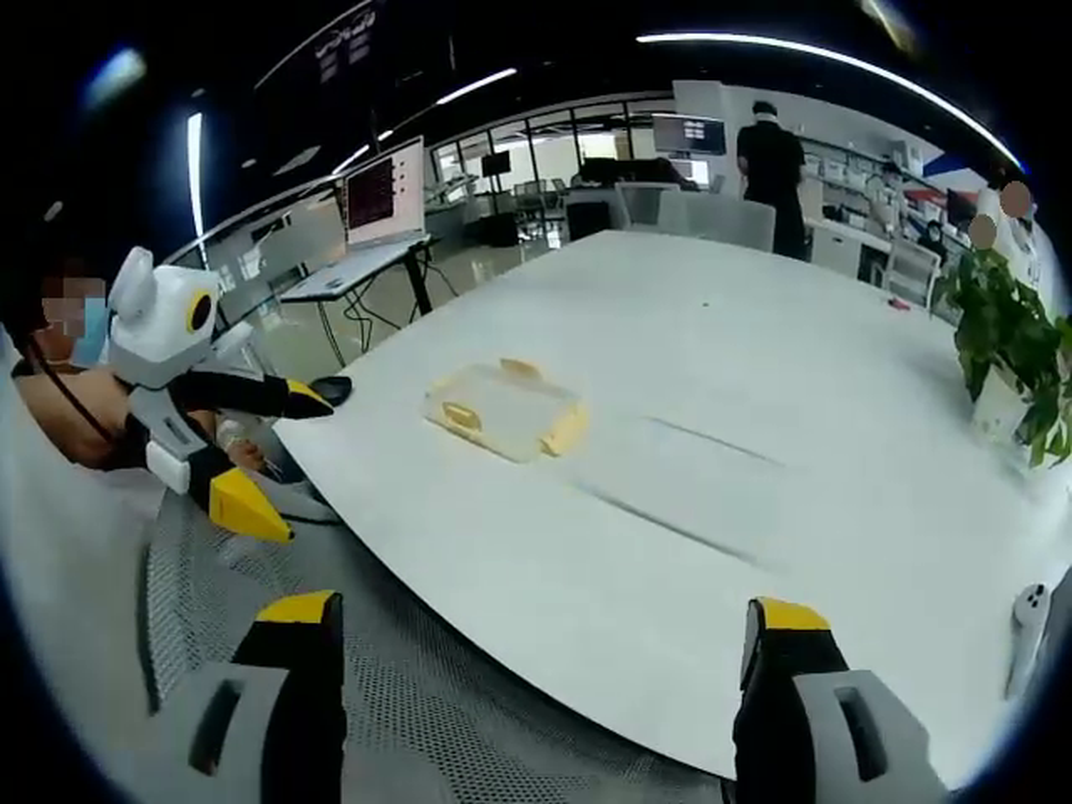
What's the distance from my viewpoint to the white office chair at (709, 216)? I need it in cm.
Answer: 99.3
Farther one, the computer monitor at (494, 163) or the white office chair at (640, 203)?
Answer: computer monitor
